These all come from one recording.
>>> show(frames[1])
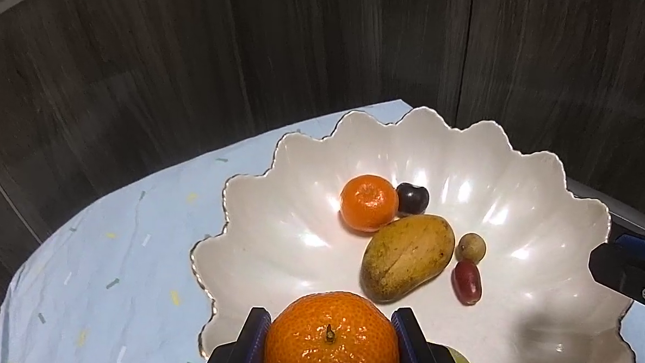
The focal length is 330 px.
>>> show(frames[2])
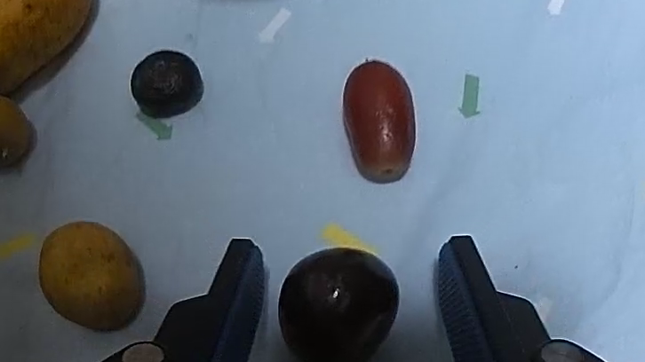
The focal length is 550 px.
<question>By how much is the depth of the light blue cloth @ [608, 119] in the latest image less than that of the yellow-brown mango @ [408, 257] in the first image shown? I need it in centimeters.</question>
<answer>6.0</answer>
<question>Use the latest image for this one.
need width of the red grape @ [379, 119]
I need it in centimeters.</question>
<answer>1.9</answer>
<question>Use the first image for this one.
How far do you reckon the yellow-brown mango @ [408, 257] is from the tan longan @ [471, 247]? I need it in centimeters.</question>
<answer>5.4</answer>
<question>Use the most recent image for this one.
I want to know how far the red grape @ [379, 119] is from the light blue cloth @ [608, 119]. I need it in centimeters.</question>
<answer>7.1</answer>
